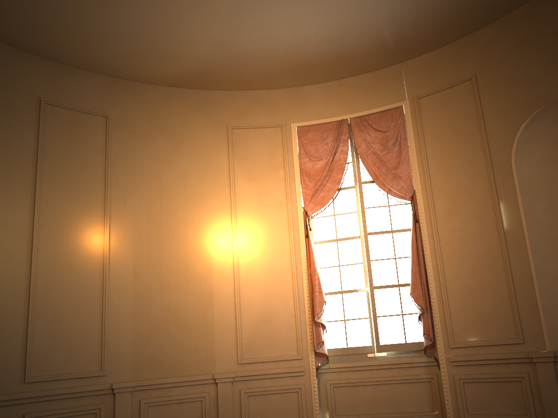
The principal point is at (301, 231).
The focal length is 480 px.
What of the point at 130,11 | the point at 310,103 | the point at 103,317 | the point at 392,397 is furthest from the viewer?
the point at 310,103

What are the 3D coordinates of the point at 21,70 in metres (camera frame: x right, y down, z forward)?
(-2.84, -1.63, 4.90)

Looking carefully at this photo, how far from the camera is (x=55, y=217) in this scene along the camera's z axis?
481 centimetres

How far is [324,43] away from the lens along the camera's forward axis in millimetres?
5229

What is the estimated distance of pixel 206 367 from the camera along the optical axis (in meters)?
5.15

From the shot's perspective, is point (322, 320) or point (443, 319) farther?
point (322, 320)

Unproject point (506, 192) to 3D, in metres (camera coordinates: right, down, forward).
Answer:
(2.03, -0.38, 4.78)

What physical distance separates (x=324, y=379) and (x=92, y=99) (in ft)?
13.3

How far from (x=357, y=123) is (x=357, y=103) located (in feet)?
0.82

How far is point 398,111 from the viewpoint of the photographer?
18.5ft

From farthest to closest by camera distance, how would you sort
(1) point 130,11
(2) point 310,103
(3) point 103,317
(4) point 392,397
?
(2) point 310,103
(4) point 392,397
(3) point 103,317
(1) point 130,11

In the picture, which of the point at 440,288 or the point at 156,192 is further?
the point at 156,192

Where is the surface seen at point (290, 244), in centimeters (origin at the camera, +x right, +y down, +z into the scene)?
(-13, 15, 558)

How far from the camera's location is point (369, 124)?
5.74 m

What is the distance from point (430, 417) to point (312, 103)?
384 cm

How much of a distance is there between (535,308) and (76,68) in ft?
17.5

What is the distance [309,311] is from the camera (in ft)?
17.7

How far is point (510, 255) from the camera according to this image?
4.68 meters

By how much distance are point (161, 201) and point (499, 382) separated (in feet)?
13.1

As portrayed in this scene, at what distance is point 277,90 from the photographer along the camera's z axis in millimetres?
6050

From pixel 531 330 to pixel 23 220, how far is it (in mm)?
4881

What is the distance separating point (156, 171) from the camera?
5.50 meters
